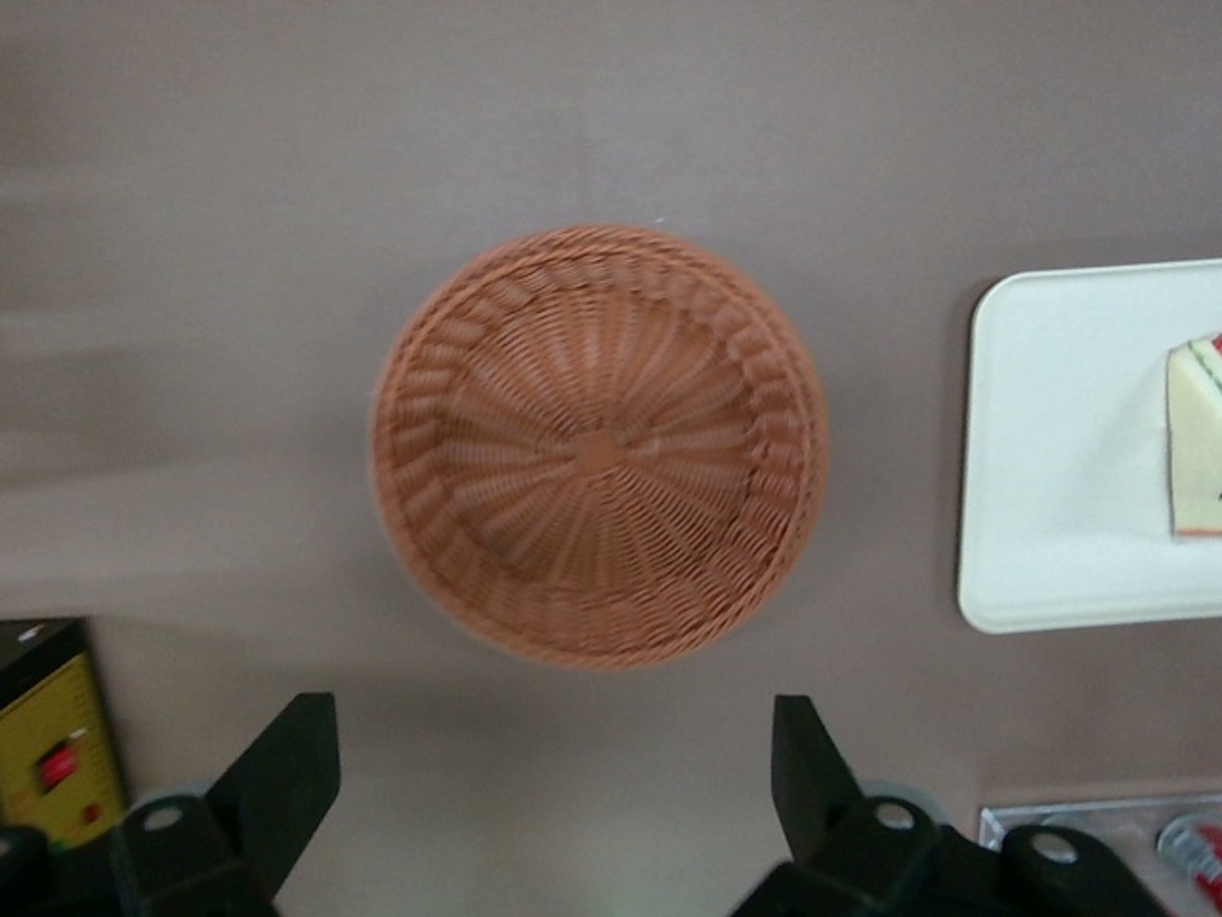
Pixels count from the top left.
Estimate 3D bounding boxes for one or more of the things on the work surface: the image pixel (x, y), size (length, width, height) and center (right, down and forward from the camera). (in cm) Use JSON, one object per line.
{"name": "round wicker basket", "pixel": [600, 446], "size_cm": [28.2, 27.9, 5.9], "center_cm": [-0.7, -0.3, 49.9]}

